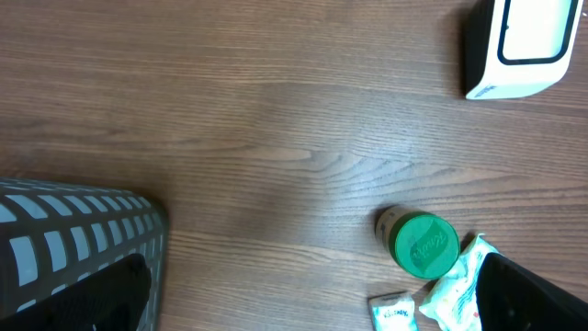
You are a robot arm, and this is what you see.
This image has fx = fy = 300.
Side to side, the width of the jar lid is about 64 millimeters.
From the lens, the grey basket is about 201 millimeters away.
